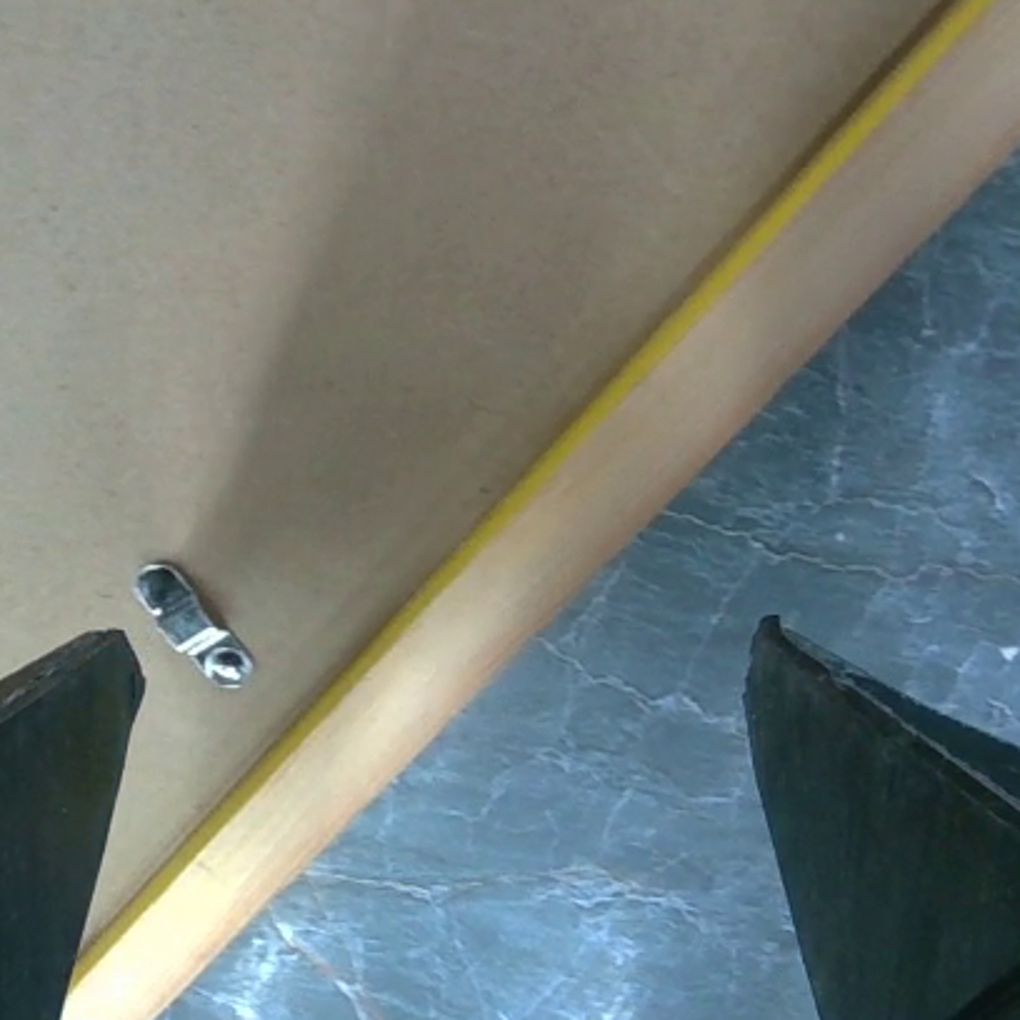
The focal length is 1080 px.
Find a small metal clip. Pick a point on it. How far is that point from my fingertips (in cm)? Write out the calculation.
Where the fingertips would meet: at (435, 653), depth ≈ 15.0 cm
Small metal clip: at (198, 638), depth ≈ 16.5 cm
Ahead = object depth - fingertip depth = 16.5 - 15.0 = 1.5 cm
Right of the fingertips ≈ -3.6 cm
Down from the fingertips ≈ 0.0 cm
Straight-line distance = √(ahead² + right² + down²) = √(1.5² + (-3.6)² + 0.0²) = 3.9 cm
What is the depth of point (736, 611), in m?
0.175
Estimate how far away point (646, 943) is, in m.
0.202
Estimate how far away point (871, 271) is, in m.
0.135
